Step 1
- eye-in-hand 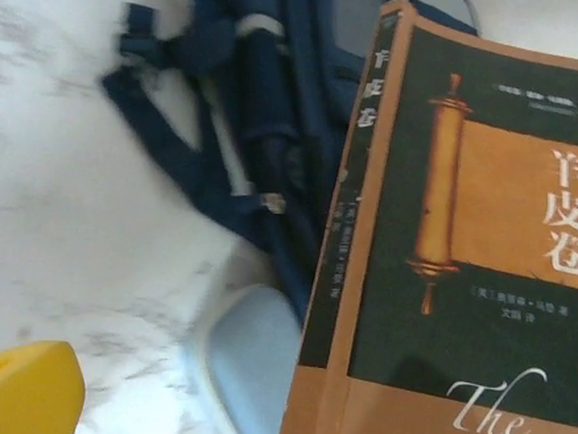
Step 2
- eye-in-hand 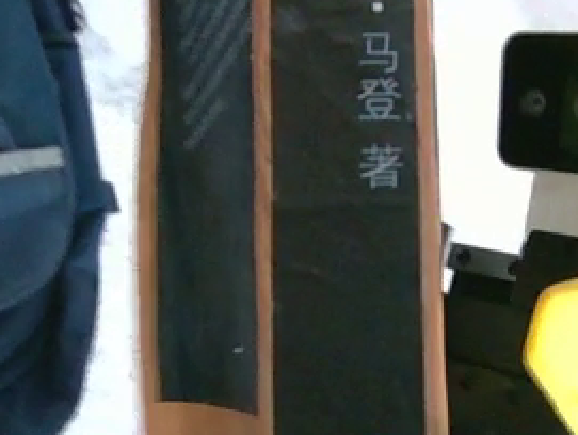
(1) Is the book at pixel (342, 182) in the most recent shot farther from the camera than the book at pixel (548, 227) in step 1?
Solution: no
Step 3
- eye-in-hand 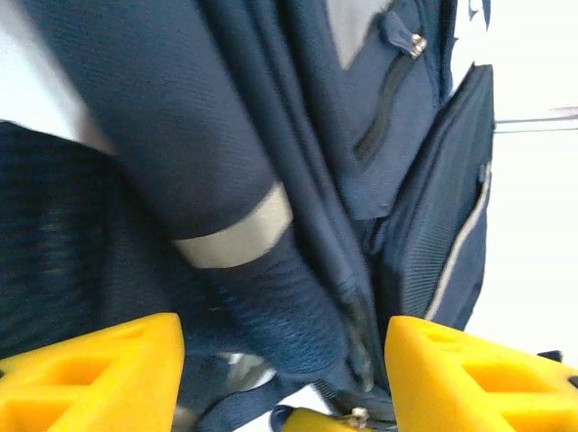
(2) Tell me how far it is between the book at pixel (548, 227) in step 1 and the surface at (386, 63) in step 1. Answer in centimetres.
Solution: about 8.4 cm
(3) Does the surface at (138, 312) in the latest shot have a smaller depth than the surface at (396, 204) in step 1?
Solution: yes
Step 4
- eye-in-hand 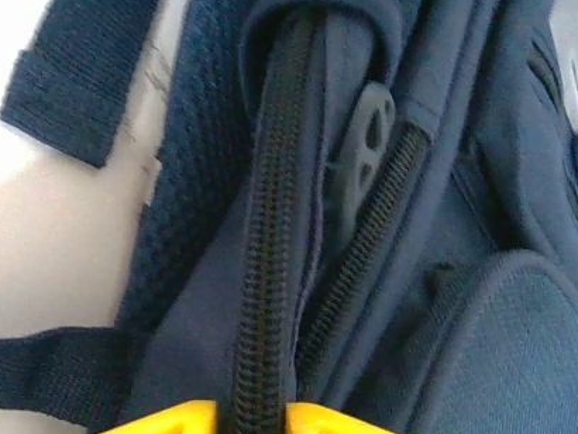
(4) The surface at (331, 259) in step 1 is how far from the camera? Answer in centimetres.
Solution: about 16.5 cm
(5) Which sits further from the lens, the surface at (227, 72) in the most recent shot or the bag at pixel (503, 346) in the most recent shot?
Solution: the bag at pixel (503, 346) in the most recent shot
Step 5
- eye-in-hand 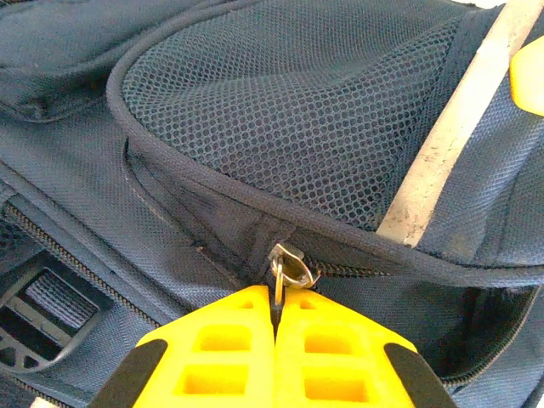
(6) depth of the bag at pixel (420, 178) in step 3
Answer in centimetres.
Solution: about 20.7 cm
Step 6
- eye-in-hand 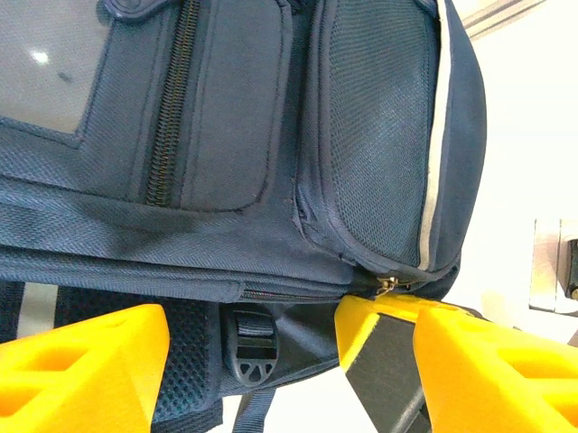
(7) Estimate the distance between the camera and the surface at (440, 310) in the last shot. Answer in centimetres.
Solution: about 8.6 cm
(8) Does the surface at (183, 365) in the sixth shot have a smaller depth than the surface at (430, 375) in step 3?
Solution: no
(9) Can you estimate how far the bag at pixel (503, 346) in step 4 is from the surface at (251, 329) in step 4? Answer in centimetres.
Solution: about 9.3 cm
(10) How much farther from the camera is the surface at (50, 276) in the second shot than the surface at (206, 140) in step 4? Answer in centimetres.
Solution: 26.8 cm
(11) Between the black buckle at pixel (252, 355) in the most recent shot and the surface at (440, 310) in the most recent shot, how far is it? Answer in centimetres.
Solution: about 11.0 cm
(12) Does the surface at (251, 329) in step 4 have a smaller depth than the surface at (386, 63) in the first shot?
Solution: yes
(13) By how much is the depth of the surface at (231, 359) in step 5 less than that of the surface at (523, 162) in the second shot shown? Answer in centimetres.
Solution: 19.2 cm
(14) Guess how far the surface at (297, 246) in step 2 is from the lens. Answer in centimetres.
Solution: about 5.8 cm
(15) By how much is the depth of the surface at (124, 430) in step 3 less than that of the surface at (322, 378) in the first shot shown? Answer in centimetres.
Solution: 8.7 cm
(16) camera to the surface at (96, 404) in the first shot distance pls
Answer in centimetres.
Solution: about 29.7 cm
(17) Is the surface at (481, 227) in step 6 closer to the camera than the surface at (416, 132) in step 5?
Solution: no
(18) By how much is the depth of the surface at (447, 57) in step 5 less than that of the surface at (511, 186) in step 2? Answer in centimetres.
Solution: 63.3 cm
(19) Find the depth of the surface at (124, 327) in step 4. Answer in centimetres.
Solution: about 12.1 cm
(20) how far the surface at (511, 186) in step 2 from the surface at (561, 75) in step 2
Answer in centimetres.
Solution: about 49.9 cm
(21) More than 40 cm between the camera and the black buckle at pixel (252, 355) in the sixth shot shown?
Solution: no
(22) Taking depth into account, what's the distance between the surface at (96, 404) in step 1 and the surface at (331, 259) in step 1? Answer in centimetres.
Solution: about 20.0 cm
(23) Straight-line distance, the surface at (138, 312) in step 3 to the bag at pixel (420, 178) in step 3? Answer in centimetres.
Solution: about 16.0 cm
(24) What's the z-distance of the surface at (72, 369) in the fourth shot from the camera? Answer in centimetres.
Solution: about 11.1 cm
